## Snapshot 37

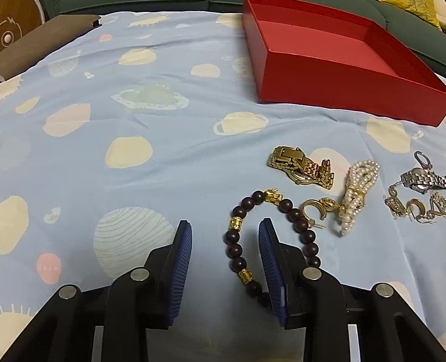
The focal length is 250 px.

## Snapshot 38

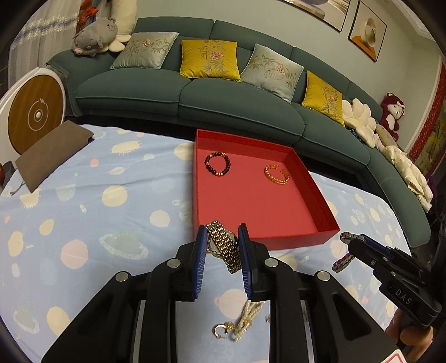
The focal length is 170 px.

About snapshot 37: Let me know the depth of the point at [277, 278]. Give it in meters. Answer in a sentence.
That's 0.080 m.

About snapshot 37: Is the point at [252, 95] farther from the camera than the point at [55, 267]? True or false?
True.

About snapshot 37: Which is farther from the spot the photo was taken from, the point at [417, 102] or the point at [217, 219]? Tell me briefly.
The point at [417, 102].

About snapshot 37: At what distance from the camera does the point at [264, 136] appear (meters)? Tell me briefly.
About 0.179 m from the camera.

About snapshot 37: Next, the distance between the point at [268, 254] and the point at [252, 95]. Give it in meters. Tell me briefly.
Best guess: 0.155 m.

